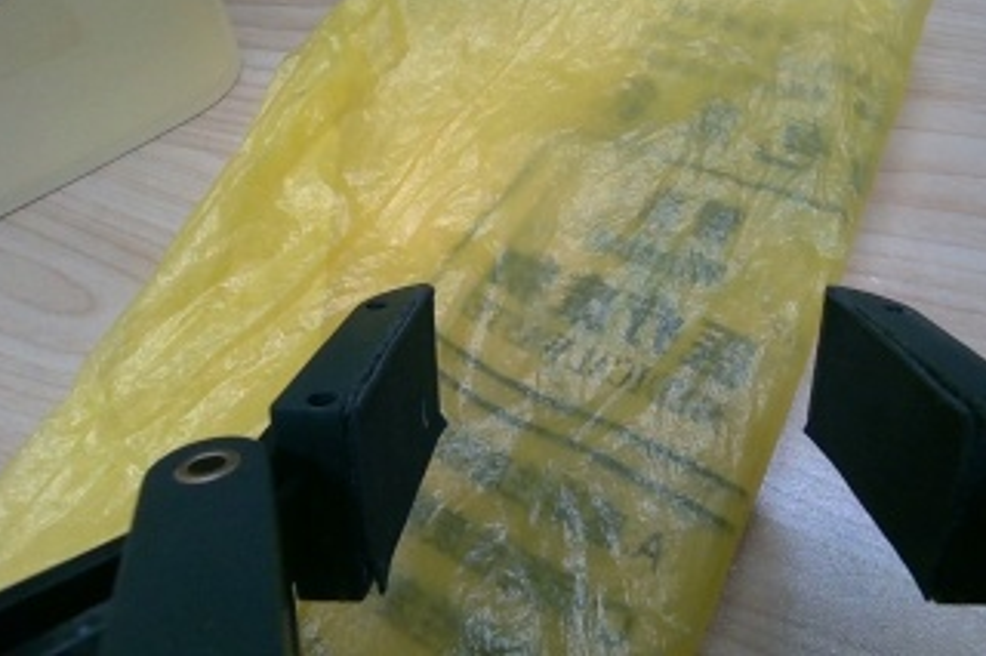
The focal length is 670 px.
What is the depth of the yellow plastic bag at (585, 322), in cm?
13.9
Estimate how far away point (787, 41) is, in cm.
16.7
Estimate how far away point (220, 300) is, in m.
0.133
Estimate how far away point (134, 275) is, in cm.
14.7
